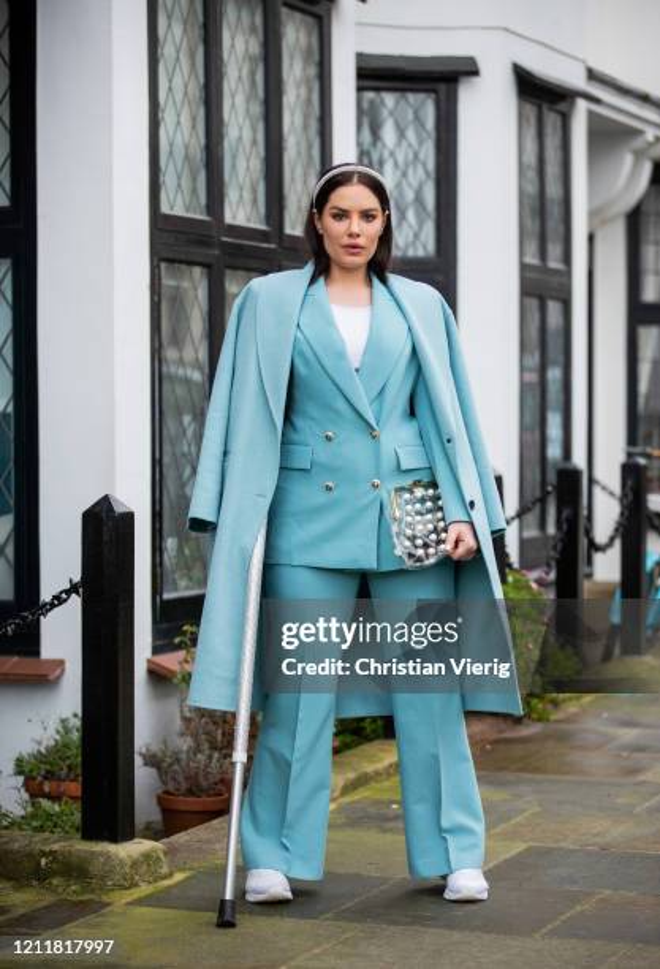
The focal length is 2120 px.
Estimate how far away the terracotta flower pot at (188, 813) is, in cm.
725.8
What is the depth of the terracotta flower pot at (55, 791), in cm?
718.4
